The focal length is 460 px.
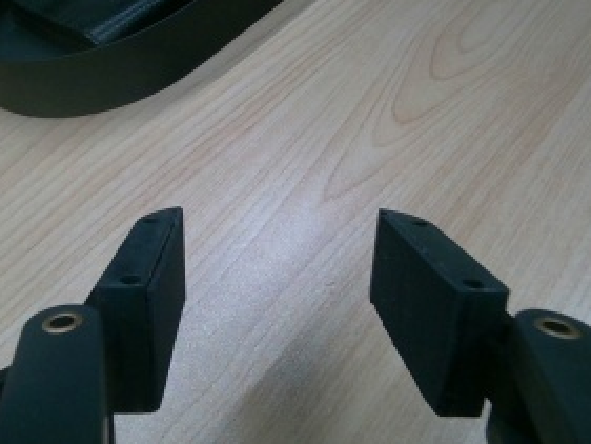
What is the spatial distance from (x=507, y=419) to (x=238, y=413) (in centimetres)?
7.6

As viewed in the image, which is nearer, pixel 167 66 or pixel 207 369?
pixel 207 369

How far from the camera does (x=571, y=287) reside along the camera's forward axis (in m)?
0.14

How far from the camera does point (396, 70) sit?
0.20 metres

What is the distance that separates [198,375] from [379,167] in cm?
9.7

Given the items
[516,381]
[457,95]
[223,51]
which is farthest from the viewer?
[223,51]

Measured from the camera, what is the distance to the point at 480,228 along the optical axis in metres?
0.16

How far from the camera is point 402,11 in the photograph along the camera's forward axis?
225 mm

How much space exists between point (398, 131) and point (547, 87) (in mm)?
62

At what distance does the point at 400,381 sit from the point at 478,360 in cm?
5.8

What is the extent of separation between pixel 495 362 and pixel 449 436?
5.8 cm

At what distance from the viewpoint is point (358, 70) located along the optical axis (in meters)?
0.20

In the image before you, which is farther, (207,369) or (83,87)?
(83,87)

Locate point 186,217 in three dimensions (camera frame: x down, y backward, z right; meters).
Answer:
(-0.002, -0.163, -0.040)

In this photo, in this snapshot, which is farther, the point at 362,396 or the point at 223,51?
the point at 223,51

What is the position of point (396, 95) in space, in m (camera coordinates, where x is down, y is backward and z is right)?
(-0.052, -0.193, 0.040)

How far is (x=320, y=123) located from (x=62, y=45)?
0.14 metres

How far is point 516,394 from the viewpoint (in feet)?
0.23

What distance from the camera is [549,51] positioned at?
0.20 metres

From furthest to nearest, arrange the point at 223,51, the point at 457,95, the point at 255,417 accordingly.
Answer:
1. the point at 223,51
2. the point at 457,95
3. the point at 255,417

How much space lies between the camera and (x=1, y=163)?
18.3 centimetres

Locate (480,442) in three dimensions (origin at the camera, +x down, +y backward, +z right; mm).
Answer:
(56, -121, 46)

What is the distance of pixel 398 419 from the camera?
12.5 cm
